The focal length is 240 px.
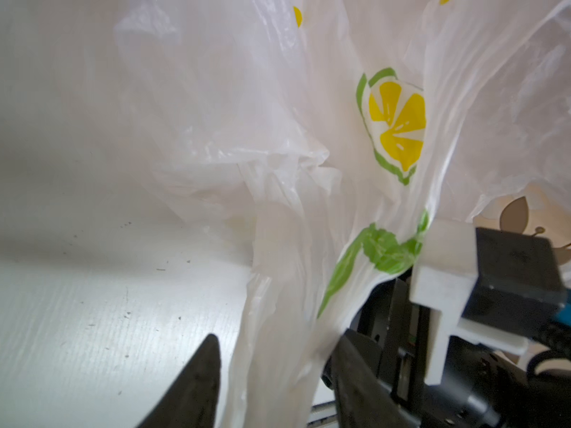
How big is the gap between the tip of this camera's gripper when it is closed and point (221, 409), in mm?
175

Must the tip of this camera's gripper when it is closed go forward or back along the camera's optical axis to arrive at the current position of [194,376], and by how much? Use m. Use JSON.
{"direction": "back", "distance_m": 0.022}

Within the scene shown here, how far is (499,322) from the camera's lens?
120 mm

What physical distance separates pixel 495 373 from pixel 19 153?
342 mm

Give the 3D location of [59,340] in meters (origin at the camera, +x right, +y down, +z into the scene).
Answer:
(-0.146, 0.076, 0.148)

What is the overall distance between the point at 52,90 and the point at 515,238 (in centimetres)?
28.1

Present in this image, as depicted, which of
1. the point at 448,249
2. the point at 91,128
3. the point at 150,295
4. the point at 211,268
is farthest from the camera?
the point at 211,268

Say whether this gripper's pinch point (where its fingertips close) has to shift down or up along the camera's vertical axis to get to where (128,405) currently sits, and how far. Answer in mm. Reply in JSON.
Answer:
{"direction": "down", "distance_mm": 82}

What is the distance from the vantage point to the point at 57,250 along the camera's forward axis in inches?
5.83

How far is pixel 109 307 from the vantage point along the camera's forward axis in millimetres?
165

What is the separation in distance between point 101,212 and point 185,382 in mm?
144

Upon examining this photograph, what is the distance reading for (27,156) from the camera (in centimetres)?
13.9

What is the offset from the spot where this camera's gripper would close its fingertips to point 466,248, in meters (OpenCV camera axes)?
(0.097, -0.034, 0.031)

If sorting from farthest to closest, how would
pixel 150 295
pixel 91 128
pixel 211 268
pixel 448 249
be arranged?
pixel 211 268, pixel 150 295, pixel 91 128, pixel 448 249

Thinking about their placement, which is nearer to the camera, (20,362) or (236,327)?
(20,362)

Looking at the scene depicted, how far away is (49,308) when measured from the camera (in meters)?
0.145

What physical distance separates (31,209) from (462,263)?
0.245 meters

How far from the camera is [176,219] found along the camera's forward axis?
0.194m

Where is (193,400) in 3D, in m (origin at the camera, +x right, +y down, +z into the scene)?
(-0.026, 0.049, 0.066)

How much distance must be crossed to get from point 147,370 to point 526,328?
23.8cm

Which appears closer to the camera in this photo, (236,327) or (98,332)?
(98,332)

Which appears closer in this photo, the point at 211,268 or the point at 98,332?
the point at 98,332

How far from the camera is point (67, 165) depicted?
0.151 metres

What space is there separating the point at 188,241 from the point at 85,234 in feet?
0.227

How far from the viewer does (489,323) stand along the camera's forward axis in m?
0.122

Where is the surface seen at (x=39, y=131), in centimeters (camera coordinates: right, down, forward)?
(-15.4, -4.9, 14.3)

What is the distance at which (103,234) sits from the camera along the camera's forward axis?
0.535 ft
